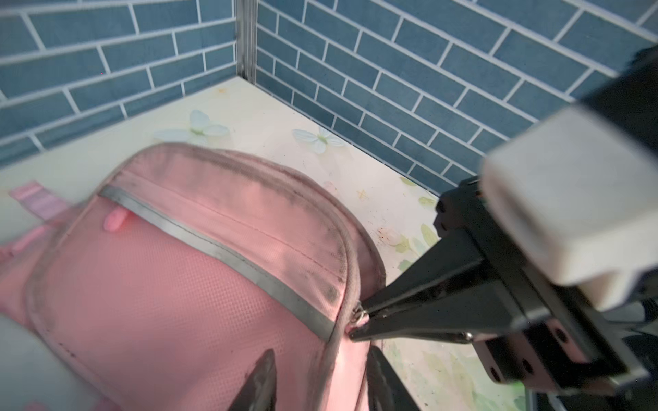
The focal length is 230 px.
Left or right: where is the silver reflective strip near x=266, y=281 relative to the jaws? left
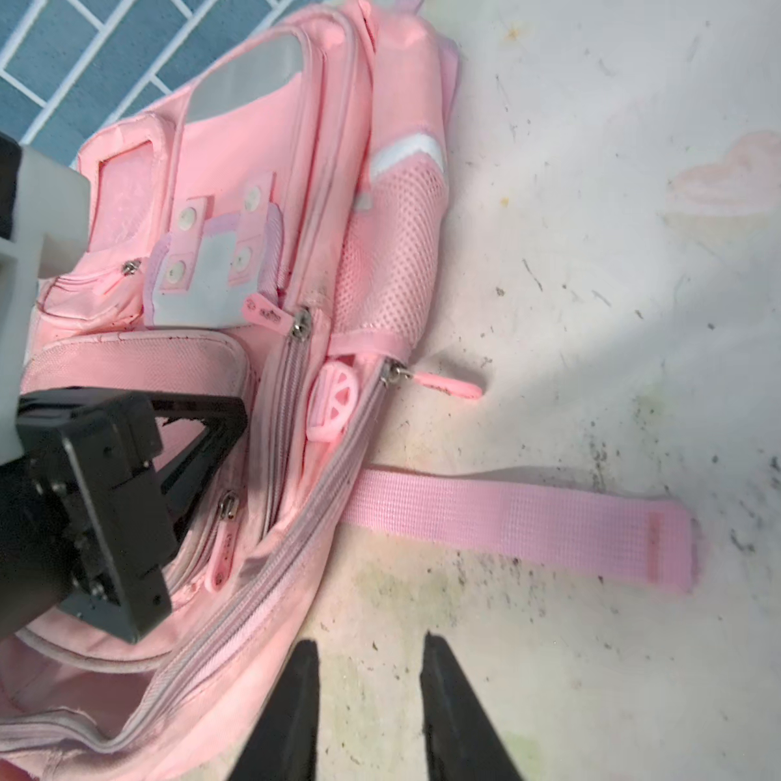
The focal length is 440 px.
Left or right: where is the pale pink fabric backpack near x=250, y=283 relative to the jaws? left
